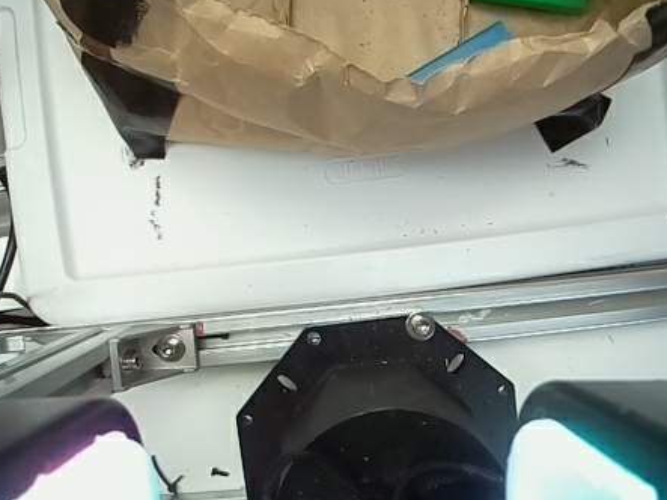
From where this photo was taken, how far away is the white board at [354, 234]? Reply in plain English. Roughly 0.30 meters.
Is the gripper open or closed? The gripper is open, with its two fingers apart.
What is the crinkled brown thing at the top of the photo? It looks like a brown paper bag or paper container, held down with black tape.
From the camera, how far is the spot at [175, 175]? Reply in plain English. It's 0.30 meters away.
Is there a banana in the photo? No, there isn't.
